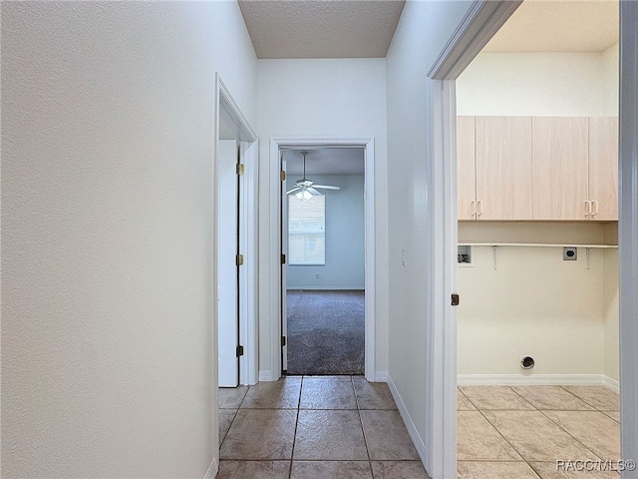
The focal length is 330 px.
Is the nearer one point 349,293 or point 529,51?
point 529,51

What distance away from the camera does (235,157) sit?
105 inches

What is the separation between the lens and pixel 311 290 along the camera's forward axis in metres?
7.72

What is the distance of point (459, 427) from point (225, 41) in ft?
9.20

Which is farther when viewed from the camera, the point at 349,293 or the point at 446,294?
the point at 349,293

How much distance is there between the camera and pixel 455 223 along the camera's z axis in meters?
1.66

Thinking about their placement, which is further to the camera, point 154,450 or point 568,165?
point 568,165

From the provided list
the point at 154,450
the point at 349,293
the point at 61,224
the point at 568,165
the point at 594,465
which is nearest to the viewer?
the point at 61,224

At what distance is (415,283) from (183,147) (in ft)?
4.72

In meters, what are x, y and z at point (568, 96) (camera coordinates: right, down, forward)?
(2.13, -1.22, 2.80)

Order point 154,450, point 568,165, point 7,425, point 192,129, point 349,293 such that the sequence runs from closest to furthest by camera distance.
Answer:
point 7,425, point 154,450, point 192,129, point 568,165, point 349,293

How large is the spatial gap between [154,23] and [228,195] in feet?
5.37

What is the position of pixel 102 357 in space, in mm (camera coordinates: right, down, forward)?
(-543, 296, 821)

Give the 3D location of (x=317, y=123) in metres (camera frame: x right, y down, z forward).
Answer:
(-0.01, -1.00, 2.84)

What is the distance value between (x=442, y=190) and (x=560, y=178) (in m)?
1.58

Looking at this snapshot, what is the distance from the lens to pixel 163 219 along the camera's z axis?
1.14 meters

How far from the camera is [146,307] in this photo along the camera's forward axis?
103 cm

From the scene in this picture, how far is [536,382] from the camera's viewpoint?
9.18 feet

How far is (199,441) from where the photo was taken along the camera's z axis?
1498 millimetres

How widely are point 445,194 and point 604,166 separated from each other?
1.86 meters

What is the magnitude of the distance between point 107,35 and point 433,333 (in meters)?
1.71

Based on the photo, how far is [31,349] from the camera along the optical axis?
62 centimetres

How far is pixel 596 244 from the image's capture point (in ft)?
9.06
